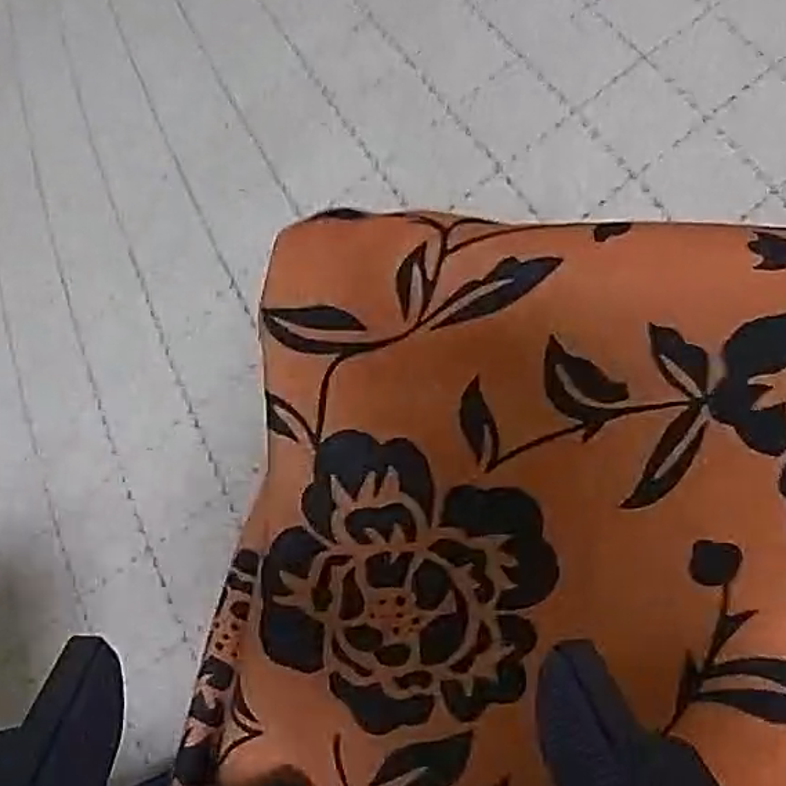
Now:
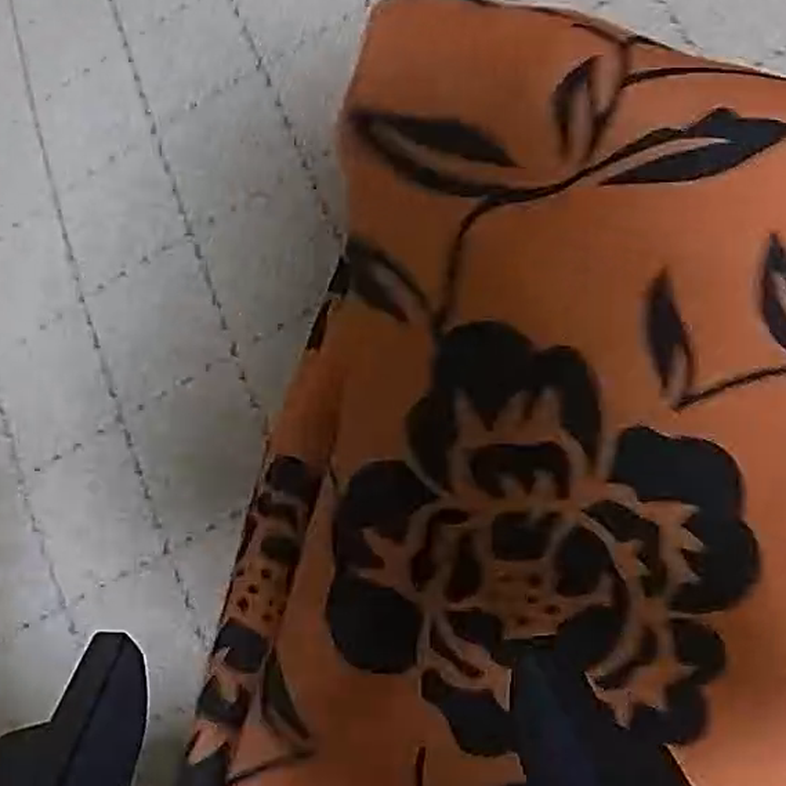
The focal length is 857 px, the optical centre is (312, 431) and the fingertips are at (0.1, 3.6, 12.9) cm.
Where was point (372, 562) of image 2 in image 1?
[286, 592]
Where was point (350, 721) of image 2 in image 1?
[283, 710]
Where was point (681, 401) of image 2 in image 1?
[490, 464]
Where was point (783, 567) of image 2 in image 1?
[576, 566]
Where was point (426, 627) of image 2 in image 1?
[328, 639]
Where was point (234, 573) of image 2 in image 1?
[212, 627]
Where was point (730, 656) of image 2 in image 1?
[540, 636]
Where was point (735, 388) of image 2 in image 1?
[530, 449]
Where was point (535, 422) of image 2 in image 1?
[384, 491]
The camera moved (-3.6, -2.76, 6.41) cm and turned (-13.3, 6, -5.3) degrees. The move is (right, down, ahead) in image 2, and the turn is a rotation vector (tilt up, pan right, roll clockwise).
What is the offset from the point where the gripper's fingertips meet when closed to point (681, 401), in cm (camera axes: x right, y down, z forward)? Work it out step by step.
Same point in image 1: (490, 464)
Lens distortion: too large to triangulate
Estimated depth: about 13.3 cm
Right of the camera: about 6.1 cm
Down from the camera: about -0.5 cm
Offset = (right, down, depth) - fingertips = (6.1, -0.5, 13.3) - (0.1, 3.6, 12.9) = (6.0, -4.1, 0.4) cm
Between the fingers? no
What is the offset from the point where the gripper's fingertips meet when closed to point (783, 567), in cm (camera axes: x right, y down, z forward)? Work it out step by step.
Same point in image 1: (576, 566)
Lens distortion: too large to triangulate
Estimated depth: about 12.4 cm
Right of the camera: about 7.7 cm
Down from the camera: about 2.2 cm
Offset = (right, down, depth) - fingertips = (7.7, 2.2, 12.4) - (0.1, 3.6, 12.9) = (7.6, -1.4, -0.5) cm
Between the fingers? no
